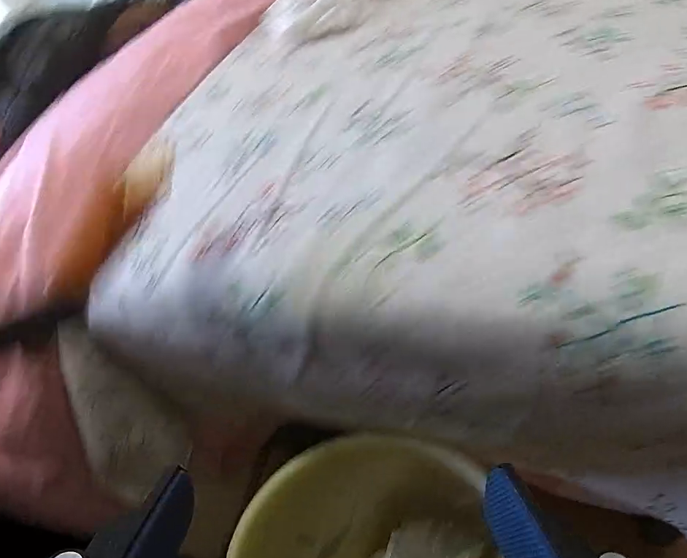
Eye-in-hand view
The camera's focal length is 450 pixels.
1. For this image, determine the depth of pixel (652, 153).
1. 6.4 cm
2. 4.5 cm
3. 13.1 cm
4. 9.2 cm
3.
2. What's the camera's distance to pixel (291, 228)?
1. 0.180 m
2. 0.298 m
1.
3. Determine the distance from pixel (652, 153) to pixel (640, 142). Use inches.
0.3 in
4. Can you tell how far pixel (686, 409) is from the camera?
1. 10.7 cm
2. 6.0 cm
1.
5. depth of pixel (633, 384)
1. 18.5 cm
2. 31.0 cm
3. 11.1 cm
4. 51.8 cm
3.
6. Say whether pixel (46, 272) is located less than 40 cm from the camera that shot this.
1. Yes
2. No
1.
